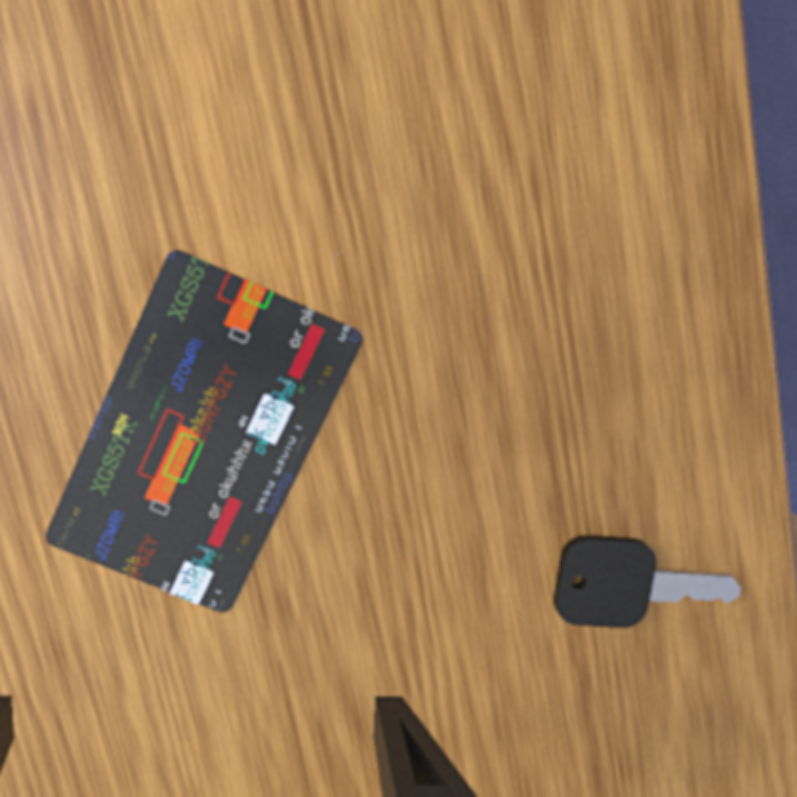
Prompt: How far must the fingertips go to be at the key @ [624, 582]?
(a) 0.235 metres
(b) 0.146 metres
Response: (b)

Prompt: Is the card @ [203, 431] beyond where the jaws end up after a 0.2 metres advance along their pointing direction?
(a) No
(b) Yes
Response: (a)

Prompt: The card @ [203, 431] relative to the end effector axis, up/down, as seen from the wrist camera?
Response: Up by 0.014 metres

Prompt: Operator question: how far should I jog the arm left/right and up/down to center on the point at [183, 37]?
(a) left by 0.007 metres / up by 0.111 metres
(b) left by 0.007 metres / down by 0.111 metres
Response: (a)

Prompt: Find the left/right offset of the point at [105, 502] relative to the tips of the gripper.
(a) left by 0.031 metres
(b) right by 0.031 metres
Response: (a)

Prompt: How much more forward travel do the fingers need to be level with the point at [183, 37]?
(a) 0.096 metres
(b) 0.158 metres
Response: (a)

